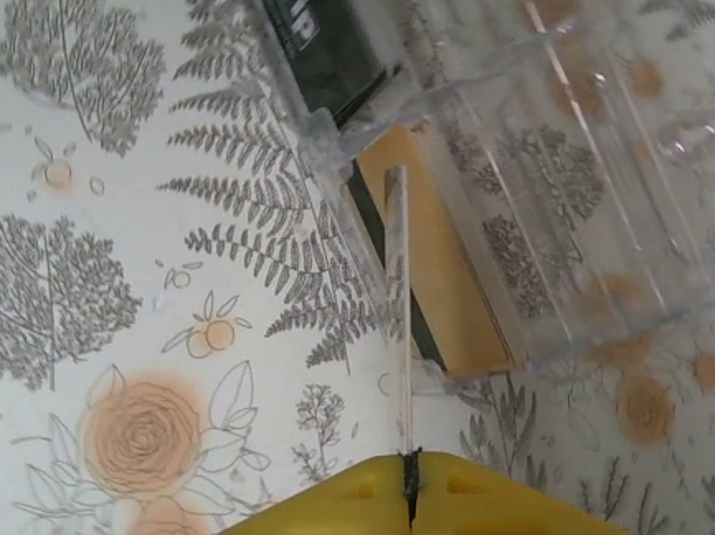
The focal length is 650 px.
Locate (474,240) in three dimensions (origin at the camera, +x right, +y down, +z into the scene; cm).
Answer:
(3.8, -0.9, 20.6)

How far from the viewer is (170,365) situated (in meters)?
0.237

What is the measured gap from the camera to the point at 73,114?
23.9 centimetres

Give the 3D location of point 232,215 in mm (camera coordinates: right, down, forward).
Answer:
(-47, -20, 247)

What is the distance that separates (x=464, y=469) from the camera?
0.085 meters

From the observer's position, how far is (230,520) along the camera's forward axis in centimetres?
23.5

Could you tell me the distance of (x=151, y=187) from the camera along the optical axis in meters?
0.242

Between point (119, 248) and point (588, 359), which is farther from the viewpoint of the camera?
point (588, 359)

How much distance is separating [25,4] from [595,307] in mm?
255

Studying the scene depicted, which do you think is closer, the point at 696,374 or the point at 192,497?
the point at 192,497

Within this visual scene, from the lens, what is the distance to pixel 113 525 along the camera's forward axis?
22.7 centimetres

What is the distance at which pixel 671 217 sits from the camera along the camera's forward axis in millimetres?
288

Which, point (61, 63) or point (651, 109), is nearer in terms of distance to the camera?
point (61, 63)

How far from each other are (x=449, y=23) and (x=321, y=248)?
115 mm

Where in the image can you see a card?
(398, 311)

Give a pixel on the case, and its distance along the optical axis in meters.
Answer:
[562, 127], 0.281 meters

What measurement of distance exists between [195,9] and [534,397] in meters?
0.207

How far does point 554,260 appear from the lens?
273mm

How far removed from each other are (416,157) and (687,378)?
0.171m
